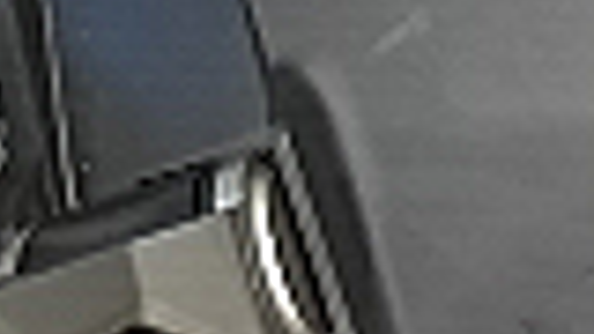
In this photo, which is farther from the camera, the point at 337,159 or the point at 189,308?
the point at 337,159

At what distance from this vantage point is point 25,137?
0.495 meters

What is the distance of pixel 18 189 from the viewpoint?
1.665 ft

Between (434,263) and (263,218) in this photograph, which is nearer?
(263,218)

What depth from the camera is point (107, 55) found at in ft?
1.644

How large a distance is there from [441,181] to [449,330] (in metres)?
0.082

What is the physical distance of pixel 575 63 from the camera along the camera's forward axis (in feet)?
1.259

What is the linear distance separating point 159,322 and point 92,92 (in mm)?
273

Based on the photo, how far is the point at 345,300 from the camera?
1.316 feet

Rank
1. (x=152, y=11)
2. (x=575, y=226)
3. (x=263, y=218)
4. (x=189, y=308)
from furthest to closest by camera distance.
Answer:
(x=152, y=11), (x=575, y=226), (x=263, y=218), (x=189, y=308)

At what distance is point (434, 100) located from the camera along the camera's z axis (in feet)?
1.317

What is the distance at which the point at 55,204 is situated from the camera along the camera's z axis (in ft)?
1.678

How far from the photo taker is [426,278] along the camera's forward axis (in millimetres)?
395

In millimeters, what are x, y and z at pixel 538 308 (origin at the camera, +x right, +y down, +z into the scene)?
(126, 74, 383)

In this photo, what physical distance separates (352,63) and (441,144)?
0.071 m

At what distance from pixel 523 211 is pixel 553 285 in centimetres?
4.1

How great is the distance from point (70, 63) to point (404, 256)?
0.294 meters

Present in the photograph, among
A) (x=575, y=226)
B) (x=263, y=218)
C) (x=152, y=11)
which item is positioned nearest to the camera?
(x=263, y=218)

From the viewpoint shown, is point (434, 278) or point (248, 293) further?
point (434, 278)

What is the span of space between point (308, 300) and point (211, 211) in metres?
0.067

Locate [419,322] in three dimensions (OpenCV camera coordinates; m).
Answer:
(0.067, 0.087, 0.395)

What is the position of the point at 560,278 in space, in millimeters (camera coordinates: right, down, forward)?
(137, 58, 381)

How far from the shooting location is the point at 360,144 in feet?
1.337
